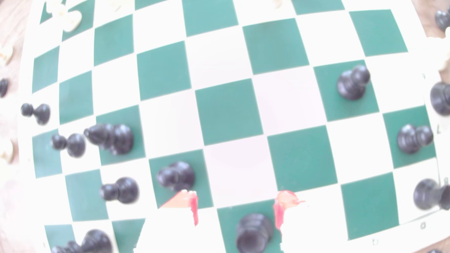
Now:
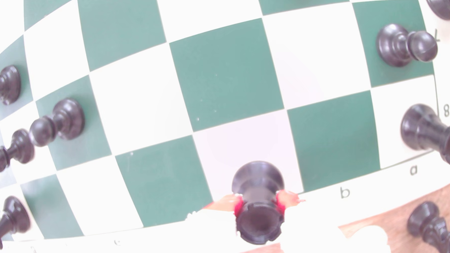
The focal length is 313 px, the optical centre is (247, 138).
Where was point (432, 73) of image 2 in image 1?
[435, 156]
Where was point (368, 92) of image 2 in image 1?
[391, 172]
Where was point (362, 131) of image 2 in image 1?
[387, 198]
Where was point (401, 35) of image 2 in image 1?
[412, 131]
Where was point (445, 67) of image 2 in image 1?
[445, 151]
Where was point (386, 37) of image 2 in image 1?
[403, 134]
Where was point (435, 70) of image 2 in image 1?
[437, 154]
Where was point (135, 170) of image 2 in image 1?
[231, 220]
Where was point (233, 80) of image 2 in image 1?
[307, 164]
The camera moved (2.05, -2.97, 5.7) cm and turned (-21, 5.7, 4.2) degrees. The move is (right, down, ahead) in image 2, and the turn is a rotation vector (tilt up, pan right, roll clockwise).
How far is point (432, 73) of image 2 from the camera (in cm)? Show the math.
In image 1: (435, 156)
Lens distortion: too large to triangulate
Depth by eye ≈ 11.3 cm
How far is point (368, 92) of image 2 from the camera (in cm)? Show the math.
In image 1: (391, 172)
Lens distortion: too large to triangulate
Depth by eye ≈ 11.5 cm
